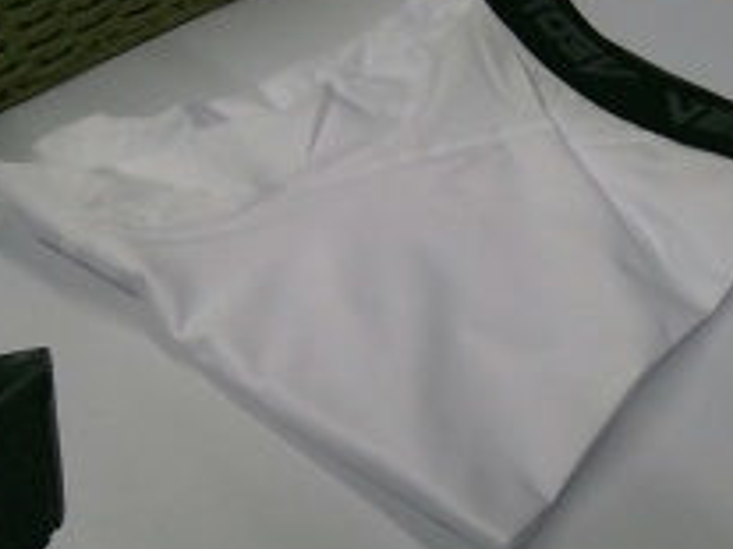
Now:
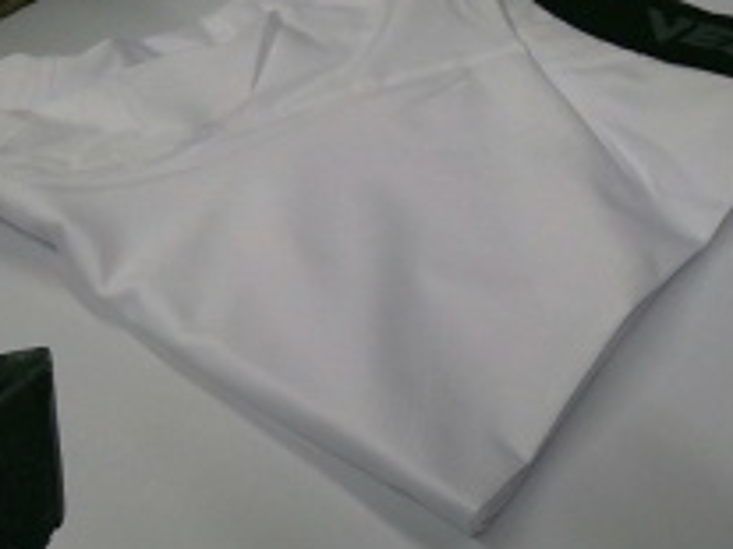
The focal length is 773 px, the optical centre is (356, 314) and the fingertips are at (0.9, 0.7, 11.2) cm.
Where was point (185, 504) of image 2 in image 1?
[251, 528]
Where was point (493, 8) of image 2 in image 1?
[526, 86]
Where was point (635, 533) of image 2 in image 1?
out of view
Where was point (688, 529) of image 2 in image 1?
out of view
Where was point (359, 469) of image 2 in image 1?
[405, 503]
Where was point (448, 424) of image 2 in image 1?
[481, 466]
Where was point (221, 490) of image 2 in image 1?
[282, 516]
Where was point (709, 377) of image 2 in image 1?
[714, 432]
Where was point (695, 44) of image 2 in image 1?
[708, 128]
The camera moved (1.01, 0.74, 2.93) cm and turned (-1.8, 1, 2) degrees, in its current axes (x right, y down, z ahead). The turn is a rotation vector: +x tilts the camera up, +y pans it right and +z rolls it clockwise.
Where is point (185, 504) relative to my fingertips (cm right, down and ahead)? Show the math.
Same point in image 1: (251, 528)
Lens distortion: small
Without the rotation = (251, 528) rotated by (1.8, -1, -2) degrees = (245, 506)
Parallax in x = 245 - 185 = 60 px
Pixels from centre = 245 - 356 = -111 px
Depth = (focal length * move right - pixels from centre * move ahead) / parallax = (773 * 1.01 - (-111) * 2.93) / 60 = (780.73 - (-325.23)) / 60 = 1105.96 / 60 = 18.4 cm
Right of the camera = (x - centre x) * depth / focal length = (185 - 356) * 18.4 / 773 = -4.1 cm
Down from the camera = (y - centre y) * depth / focal length = (504 - 314) * 18.4 / 773 = 4.5 cm
From the fingertips = (right, down, depth) - fingertips = (-4.1, 4.5, 18.4) - (0.9, 0.7, 11.2) = (-5.0, 3.8, 7.2) cm
Would the fingertips close on that exact spot? no
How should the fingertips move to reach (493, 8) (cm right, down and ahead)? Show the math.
Same point in image 1: (526, 86)
Lens distortion: small
Without the rotation = (526, 86) rotated by (1.8, -1, -2) degrees = (505, 55)
Parallax in y = 55 - 8 = 47 px
Pixels from centre = 55 - 314 = -259 px
Depth = (focal length * move down - pixels from centre * move ahead) / parallax = (773 * 0.74 - (-259) * 2.93) / 47 = (572.02 - (-758.87)) / 47 = 1330.89 / 47 = 28.3 cm
Right of the camera = (x - centre x) * depth / focal length = (493 - 356) * 28.3 / 773 = 5.0 cm
Down from the camera = (y - centre y) * depth / focal length = (8 - 314) * 28.3 / 773 = -11.2 cm
From the fingertips = (right, down, depth) - fingertips = (5.0, -11.2, 28.3) - (0.9, 0.7, 11.2) = (4.1, -11.9, 17.1) cm
Would the fingertips close on that exact spot? no
